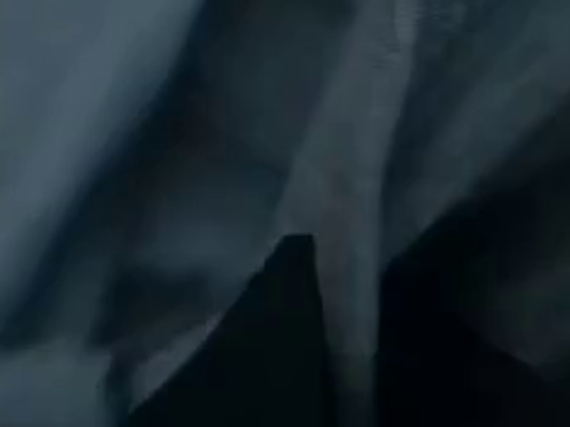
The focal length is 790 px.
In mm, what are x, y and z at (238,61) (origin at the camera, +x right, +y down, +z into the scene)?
(-13, -41, 209)

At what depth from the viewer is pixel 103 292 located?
0.188m

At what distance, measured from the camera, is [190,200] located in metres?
0.199

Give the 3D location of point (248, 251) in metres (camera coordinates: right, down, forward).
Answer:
(-0.009, 0.009, 0.198)

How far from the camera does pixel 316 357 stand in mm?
71

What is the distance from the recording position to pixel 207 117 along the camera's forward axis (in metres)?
0.204

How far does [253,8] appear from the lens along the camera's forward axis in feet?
0.699

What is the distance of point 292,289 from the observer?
0.087 meters

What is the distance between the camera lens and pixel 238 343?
7.3 centimetres

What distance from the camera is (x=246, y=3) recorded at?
0.699 feet

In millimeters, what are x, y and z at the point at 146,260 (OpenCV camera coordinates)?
(-34, 11, 193)

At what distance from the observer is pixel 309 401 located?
0.063 metres
